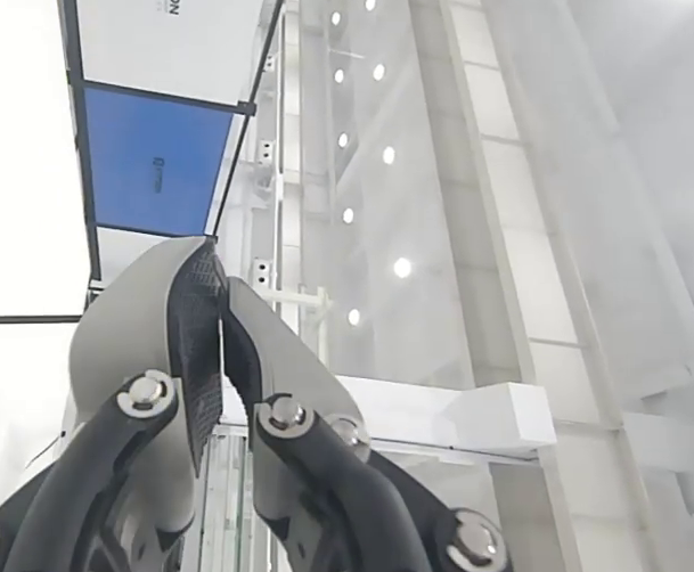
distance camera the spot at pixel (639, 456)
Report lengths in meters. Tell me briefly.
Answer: Depth: 4.29 m.
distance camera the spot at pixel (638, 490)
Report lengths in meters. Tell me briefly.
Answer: Depth: 4.23 m.
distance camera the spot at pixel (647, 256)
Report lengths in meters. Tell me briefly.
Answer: Depth: 4.46 m.
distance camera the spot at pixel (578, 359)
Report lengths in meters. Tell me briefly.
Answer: Depth: 4.59 m.
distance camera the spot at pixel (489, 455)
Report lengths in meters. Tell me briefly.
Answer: Depth: 4.32 m.
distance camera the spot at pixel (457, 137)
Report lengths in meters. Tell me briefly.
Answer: Depth: 5.29 m.
